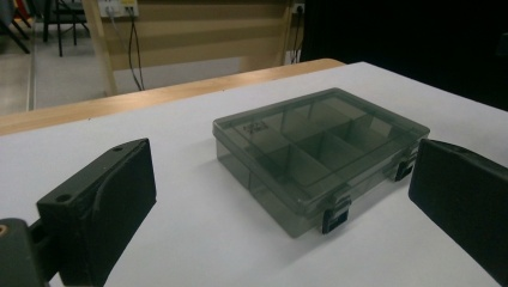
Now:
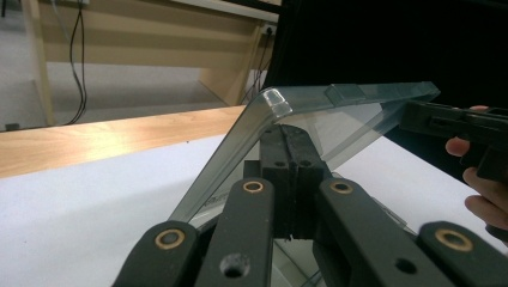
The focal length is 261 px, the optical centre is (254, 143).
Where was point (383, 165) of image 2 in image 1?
[397, 96]
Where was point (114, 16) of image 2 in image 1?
[159, 22]
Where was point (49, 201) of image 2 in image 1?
[137, 124]
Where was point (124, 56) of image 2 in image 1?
[171, 56]
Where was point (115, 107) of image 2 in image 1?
hidden
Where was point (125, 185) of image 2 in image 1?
[181, 115]
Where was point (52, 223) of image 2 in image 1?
[140, 133]
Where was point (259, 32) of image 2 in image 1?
[290, 13]
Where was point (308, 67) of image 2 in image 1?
[340, 36]
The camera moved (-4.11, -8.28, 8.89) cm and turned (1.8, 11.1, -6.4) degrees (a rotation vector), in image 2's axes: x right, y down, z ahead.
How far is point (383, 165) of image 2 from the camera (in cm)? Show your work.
Match in image 1: (397, 96)
Lens distortion: small
Corrected for the turn = (397, 96) rotated by (-1.8, -11.1, 6.4) degrees = (340, 120)
Parallax in y = 120 - 165 = -45 px
Pixels from centre = 120 - 143 = -23 px
Depth = (focal length · move down - pixels from centre · move ahead) / parallax = (261 · (-8.28) - (-23) · 8.89) / (-45) = (-2161.08 - (-204.47)) / (-45) = -1956.61 / (-45) = 43.5 cm
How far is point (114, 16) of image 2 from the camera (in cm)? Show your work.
Match in image 1: (159, 22)
Lens distortion: small
Corrected for the turn = (159, 22) rotated by (-1.8, -11.1, 6.4) degrees = (114, 8)
Parallax in y = 8 - 16 = -8 px, too small to triangulate
Depth by eye ≈ 120.0 cm
